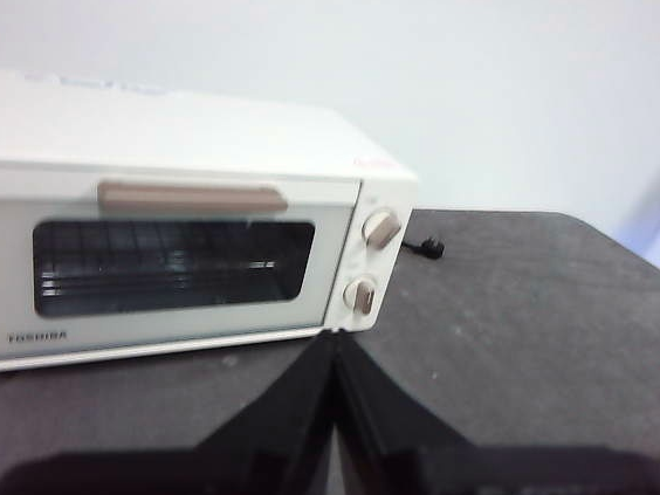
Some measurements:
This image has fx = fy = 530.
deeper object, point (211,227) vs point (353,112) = point (353,112)
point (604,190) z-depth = 120.0 cm
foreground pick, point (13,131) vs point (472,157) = point (13,131)
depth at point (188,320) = 47.9 cm
